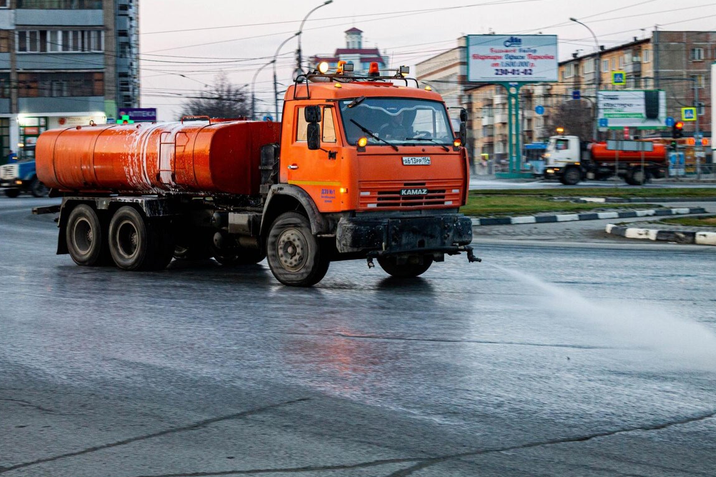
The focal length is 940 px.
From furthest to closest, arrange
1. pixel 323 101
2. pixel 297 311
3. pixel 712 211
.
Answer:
1. pixel 712 211
2. pixel 323 101
3. pixel 297 311

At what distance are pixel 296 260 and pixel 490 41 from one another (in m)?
51.1

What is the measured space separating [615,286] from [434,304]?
2.57 metres

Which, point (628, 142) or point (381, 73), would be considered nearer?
point (381, 73)

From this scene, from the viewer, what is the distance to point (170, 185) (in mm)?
12843

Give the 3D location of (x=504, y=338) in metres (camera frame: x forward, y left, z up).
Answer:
(7.66, -1.19, -0.81)

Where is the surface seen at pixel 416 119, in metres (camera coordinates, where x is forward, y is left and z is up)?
(11.21, -0.69, 1.42)

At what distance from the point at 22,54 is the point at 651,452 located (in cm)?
7122

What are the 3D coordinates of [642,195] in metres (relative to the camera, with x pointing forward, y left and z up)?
(33.55, -10.13, 1.53)

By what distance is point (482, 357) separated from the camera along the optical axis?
6.86 metres

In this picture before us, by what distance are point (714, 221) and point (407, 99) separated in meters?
11.7

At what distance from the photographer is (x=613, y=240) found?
1789 centimetres

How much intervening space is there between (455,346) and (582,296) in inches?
129

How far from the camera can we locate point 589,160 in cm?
5322

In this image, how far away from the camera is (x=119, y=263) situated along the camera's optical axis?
1343 centimetres

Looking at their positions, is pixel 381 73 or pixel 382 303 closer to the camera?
pixel 382 303

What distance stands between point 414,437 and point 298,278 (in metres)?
6.48

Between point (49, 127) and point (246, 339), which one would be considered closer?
point (246, 339)

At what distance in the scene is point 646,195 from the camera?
34.3 metres

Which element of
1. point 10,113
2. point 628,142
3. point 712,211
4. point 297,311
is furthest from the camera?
point 10,113

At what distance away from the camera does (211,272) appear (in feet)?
43.0

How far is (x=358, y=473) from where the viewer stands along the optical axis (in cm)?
421

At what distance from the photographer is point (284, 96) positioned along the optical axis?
11.6 m
